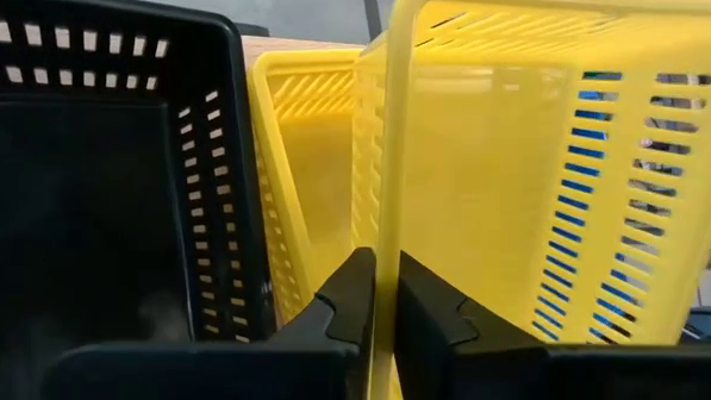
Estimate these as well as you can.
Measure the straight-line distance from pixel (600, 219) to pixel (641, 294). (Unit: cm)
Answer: 3.3 cm
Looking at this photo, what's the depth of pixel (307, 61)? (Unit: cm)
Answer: 15.4 cm
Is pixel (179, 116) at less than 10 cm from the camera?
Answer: No
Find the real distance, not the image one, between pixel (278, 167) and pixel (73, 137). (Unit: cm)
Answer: 8.9 cm
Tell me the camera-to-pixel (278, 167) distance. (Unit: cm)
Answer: 14.0 cm
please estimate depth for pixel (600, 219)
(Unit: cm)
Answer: 16.7 cm
